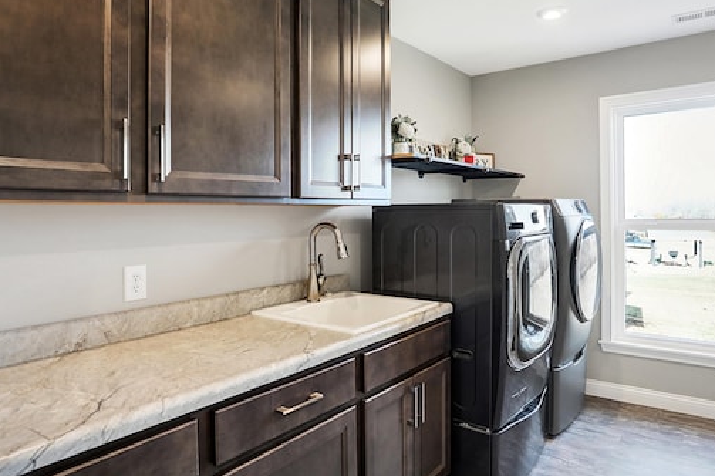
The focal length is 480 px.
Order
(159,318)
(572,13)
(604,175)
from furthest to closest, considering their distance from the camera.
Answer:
1. (604,175)
2. (572,13)
3. (159,318)

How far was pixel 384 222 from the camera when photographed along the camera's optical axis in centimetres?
258

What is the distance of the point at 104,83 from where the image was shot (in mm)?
1275

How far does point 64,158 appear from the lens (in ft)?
3.96

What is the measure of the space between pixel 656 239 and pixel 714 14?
1.41 metres

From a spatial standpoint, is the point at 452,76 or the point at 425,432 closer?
the point at 425,432

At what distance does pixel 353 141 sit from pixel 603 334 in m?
2.45

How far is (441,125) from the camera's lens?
354cm

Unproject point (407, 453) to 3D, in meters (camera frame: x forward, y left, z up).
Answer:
(1.97, -0.21, -0.88)

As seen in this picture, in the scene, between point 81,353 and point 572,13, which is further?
point 572,13

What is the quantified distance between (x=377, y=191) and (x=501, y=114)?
198cm

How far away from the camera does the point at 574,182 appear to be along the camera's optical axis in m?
3.49

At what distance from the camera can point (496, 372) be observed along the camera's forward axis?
7.16ft

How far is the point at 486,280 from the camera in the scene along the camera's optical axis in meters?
2.19

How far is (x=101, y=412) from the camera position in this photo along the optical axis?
105 cm

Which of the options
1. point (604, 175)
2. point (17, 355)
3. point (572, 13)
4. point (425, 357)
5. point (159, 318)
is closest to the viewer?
point (17, 355)

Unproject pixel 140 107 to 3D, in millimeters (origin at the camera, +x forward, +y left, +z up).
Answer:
(1357, 600, 362)

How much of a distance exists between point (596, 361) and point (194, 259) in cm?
293

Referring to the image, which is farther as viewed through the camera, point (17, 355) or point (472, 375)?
point (472, 375)

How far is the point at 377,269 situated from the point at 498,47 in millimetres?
1801

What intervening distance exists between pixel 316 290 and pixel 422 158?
94cm

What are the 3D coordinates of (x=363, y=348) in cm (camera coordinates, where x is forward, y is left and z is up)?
(173, -2, -40)

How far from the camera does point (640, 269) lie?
3.35 m
